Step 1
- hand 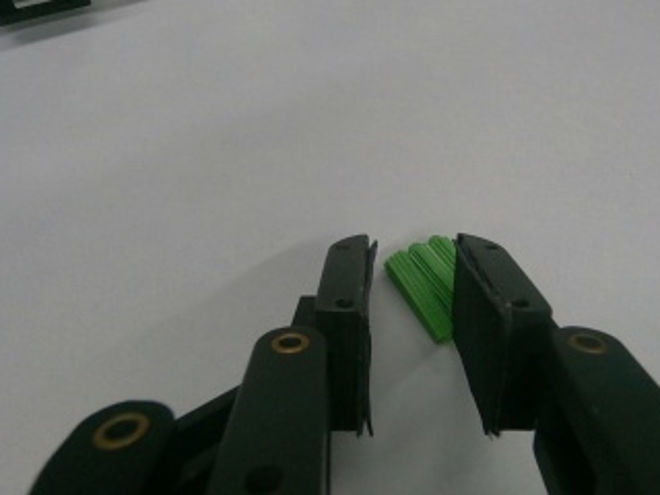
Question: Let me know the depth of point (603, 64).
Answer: roughly 16.6 cm

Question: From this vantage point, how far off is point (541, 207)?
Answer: roughly 13.3 cm

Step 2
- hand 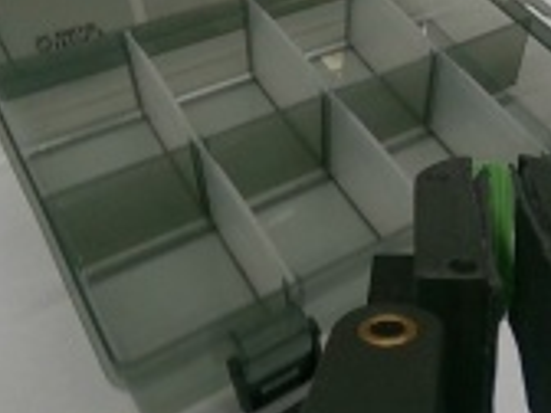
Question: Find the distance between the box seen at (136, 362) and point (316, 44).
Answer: roughly 18.1 cm

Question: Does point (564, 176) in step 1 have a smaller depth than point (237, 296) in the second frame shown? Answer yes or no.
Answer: yes

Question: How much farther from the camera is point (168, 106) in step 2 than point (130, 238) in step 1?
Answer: 13.6 cm

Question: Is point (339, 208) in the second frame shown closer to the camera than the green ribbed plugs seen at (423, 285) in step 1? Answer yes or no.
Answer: no

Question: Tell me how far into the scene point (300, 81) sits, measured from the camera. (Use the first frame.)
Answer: roughly 14.8 cm

